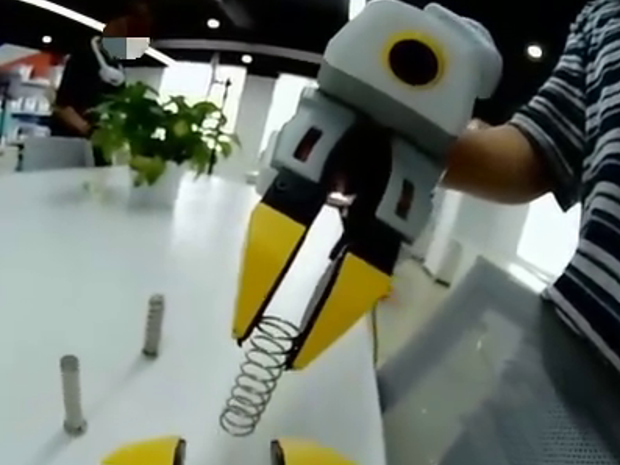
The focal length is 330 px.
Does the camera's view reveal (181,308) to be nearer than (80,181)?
Yes

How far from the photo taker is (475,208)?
4041 millimetres

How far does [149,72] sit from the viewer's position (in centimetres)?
453.0

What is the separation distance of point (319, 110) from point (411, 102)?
0.046m

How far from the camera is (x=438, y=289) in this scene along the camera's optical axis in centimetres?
384.7

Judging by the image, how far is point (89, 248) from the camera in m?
0.418

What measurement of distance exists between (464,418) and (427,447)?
0.042 meters

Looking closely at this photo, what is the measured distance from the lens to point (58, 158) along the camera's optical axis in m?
1.079

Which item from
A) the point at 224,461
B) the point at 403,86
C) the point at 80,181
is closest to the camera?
the point at 403,86

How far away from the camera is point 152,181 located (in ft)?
2.375

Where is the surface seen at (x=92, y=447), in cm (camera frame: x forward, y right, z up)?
(13.4, -12.5, -12.7)

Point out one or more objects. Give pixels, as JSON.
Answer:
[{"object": "thin coiled steel-wire spring", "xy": [253, 381]}]

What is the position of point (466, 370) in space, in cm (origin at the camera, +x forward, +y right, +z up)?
(26.7, 15.3, -11.9)

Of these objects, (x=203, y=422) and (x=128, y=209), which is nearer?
(x=203, y=422)

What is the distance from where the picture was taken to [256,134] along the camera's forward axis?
182.77 inches

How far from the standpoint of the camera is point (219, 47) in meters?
4.174

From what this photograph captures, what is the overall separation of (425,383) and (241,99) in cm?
494.0

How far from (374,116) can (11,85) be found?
438.2 centimetres
